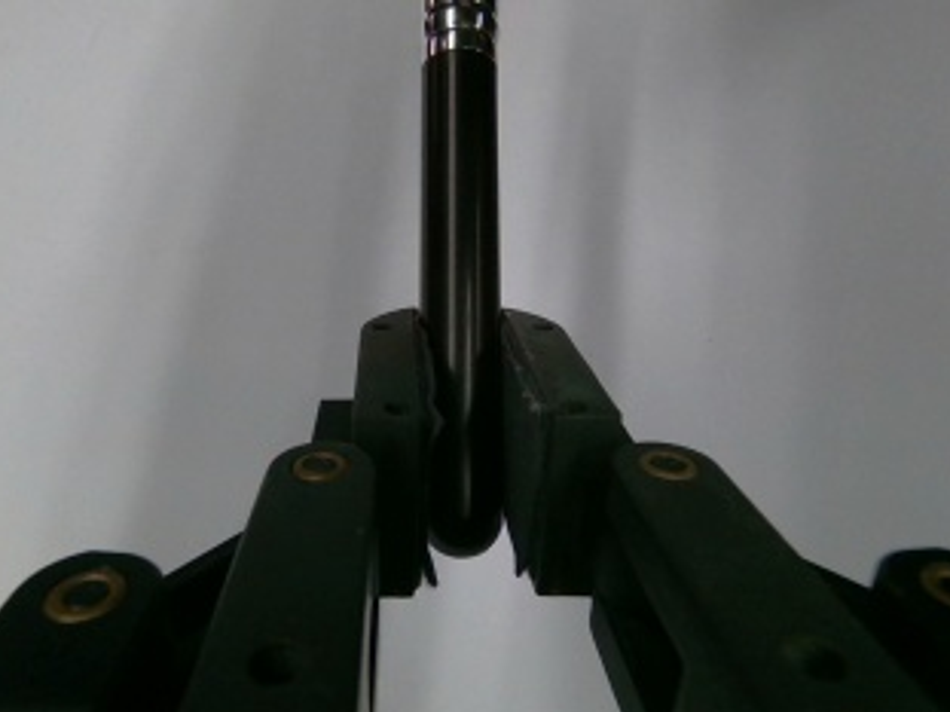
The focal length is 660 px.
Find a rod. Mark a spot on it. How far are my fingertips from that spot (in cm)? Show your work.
Where the fingertips would meet: at (472, 404), depth: about 11.2 cm
Rod: at (459, 71), depth: about 9.9 cm
Ahead = object depth - fingertip depth = 9.9 - 11.2 = -1.3 cm
Right of the fingertips: about -0.3 cm
Down from the fingertips: about -5.1 cm
Distance = sqrt(ahead^2 + right^2 + down^2) = sqrt((-1.3)^2 + (-0.3)^2 + (-5.1)^2) = 5.3 cm
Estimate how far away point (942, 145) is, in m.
0.194
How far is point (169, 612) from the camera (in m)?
0.064
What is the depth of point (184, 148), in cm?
20.1
